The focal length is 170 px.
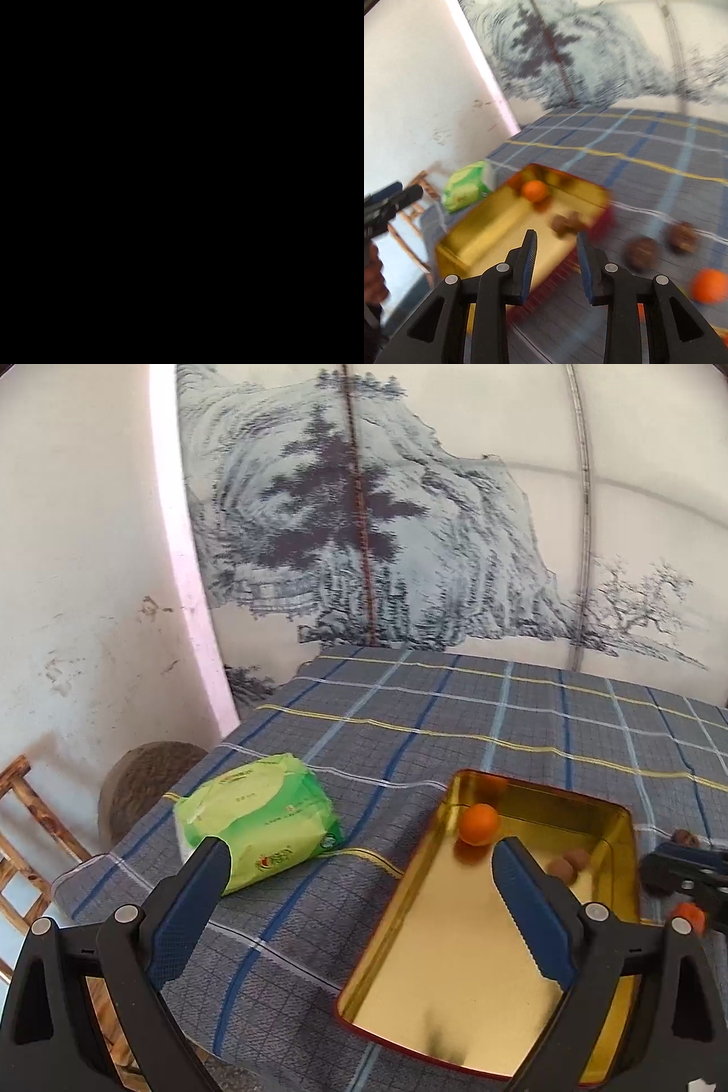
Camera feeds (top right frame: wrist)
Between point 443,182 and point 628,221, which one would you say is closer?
point 628,221

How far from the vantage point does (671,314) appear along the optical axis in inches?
1.46

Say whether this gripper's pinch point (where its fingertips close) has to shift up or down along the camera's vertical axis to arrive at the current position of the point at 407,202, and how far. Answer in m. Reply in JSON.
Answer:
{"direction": "up", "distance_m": 0.024}

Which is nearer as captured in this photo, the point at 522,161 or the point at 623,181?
the point at 623,181

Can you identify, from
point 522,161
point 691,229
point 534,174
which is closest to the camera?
point 691,229

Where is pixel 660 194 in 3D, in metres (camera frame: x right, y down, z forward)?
(0.170, 0.017, 0.216)

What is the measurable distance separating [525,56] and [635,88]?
552 millimetres

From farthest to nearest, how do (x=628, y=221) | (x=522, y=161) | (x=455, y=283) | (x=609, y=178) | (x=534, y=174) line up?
1. (x=522, y=161)
2. (x=534, y=174)
3. (x=609, y=178)
4. (x=628, y=221)
5. (x=455, y=283)

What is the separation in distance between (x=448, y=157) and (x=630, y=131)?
0.988 metres

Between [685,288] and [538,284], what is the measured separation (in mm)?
158

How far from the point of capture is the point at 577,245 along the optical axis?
0.337 ft

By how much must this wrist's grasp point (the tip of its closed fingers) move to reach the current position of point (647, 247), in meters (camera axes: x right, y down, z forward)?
(0.097, 0.025, 0.020)

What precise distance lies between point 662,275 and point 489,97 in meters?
1.232

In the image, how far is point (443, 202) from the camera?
369 millimetres

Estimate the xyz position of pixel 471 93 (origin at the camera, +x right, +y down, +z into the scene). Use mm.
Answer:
(-484, -575, 933)

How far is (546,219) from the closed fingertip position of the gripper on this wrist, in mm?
139

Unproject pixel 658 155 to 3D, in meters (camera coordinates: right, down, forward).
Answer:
(0.216, -0.053, 0.281)

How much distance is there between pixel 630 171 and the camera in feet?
0.909

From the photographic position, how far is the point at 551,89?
2.538 feet

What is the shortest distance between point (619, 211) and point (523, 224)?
15.1 centimetres

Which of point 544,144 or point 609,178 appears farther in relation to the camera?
point 544,144

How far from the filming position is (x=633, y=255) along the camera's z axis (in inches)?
5.97

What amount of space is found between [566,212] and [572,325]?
163 millimetres

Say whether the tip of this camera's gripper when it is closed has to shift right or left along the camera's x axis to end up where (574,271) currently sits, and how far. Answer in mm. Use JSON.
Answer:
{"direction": "right", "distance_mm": 24}

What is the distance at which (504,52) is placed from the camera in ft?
2.392

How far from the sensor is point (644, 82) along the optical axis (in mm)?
491

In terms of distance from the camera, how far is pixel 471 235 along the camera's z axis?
0.897ft
